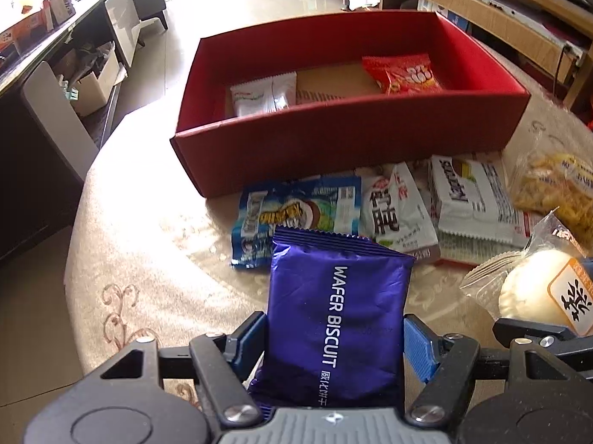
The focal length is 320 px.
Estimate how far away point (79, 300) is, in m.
0.199
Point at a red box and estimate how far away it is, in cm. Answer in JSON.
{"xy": [334, 133], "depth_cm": 21.2}
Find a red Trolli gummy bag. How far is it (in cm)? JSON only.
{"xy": [403, 73], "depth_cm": 29.7}
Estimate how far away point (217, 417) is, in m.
0.059
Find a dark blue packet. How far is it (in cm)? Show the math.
Location: (337, 288)
Edges: (267, 315), (402, 330)
Span in the image = sqrt((402 - 267)**2 + (330 - 315)**2) = 136 px
Real span ~ 6.4 cm
Depth = focal length * real span / span in the image = 320 * 6.4 / 136 = 15.1 cm
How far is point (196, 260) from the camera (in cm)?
21.5
